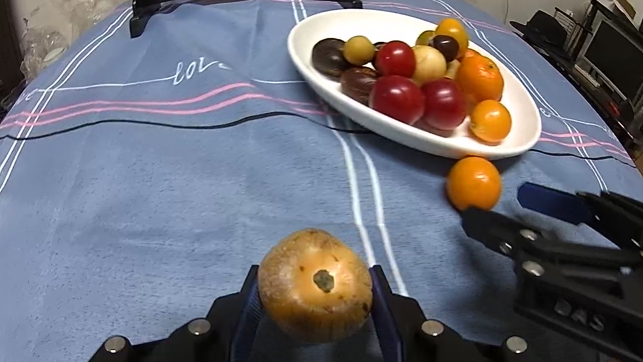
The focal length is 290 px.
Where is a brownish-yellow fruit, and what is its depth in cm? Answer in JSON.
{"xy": [315, 287], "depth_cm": 10.1}
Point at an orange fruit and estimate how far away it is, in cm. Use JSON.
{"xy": [474, 184], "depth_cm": 15.9}
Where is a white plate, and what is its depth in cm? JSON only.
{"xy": [342, 23], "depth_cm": 29.1}
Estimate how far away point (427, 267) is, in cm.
15.3
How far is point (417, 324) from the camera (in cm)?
8.0
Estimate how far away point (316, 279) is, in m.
0.102
